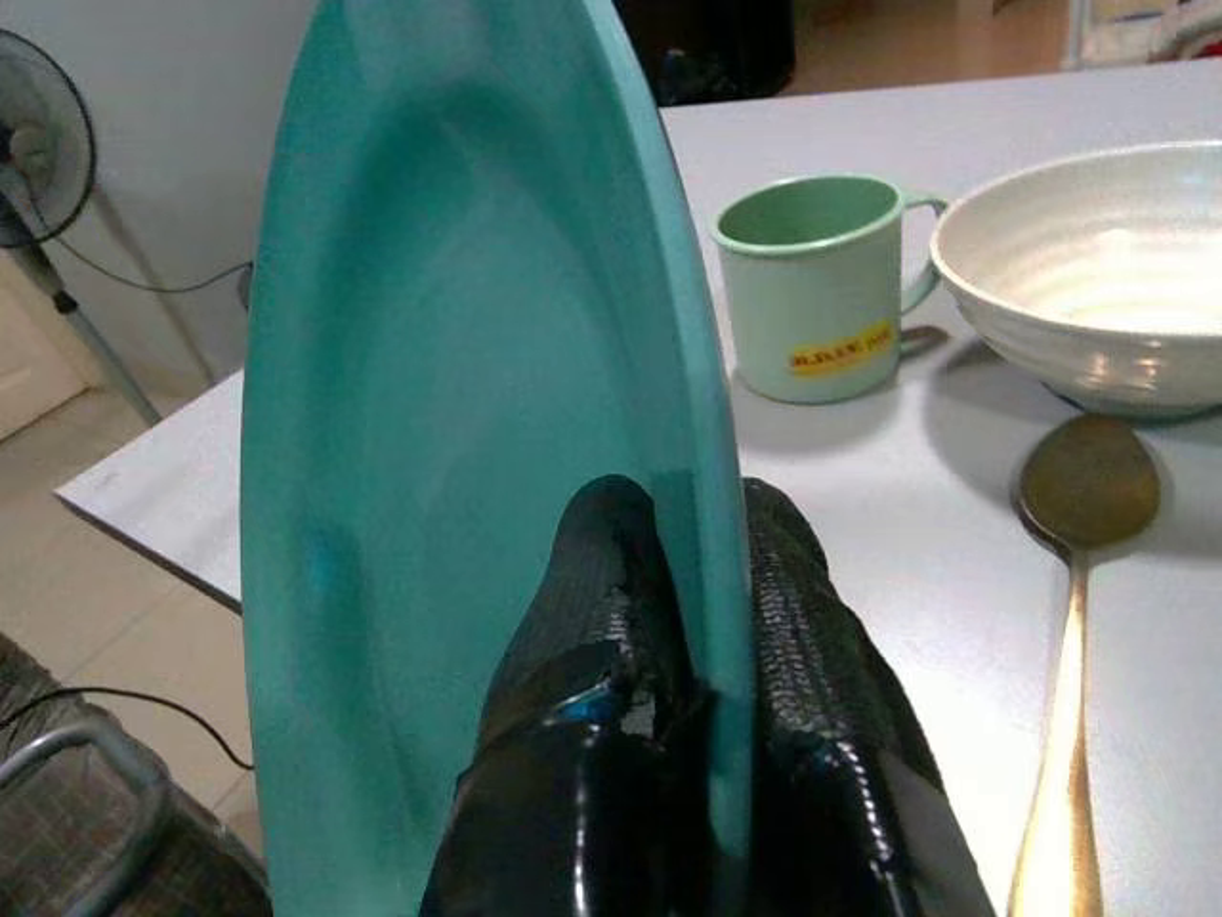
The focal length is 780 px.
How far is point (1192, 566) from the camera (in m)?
0.257
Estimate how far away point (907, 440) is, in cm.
34.2
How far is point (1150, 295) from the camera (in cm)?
35.4
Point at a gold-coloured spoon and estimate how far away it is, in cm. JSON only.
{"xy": [1077, 553], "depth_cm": 27.3}
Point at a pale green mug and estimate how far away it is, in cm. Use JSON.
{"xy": [821, 281], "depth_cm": 34.2}
